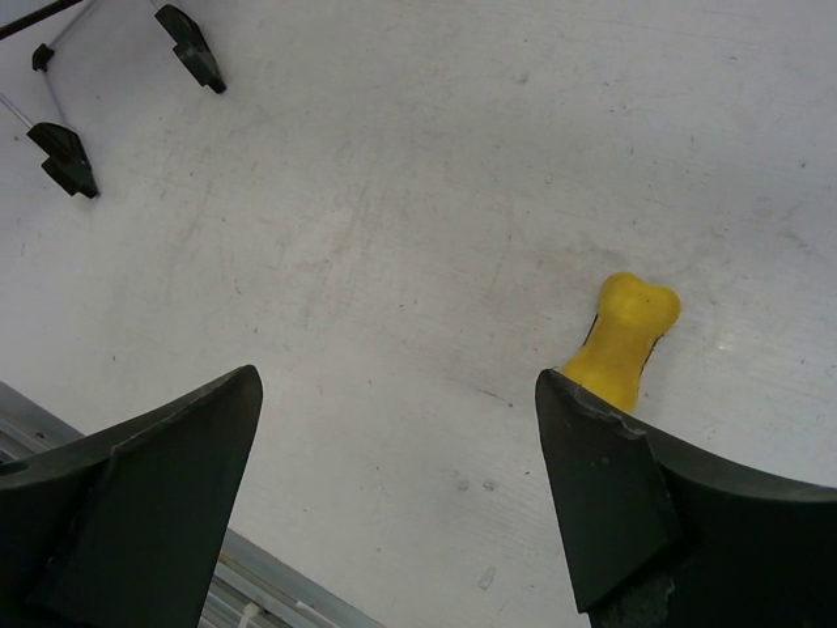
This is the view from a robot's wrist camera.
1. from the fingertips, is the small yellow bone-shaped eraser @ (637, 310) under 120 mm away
No
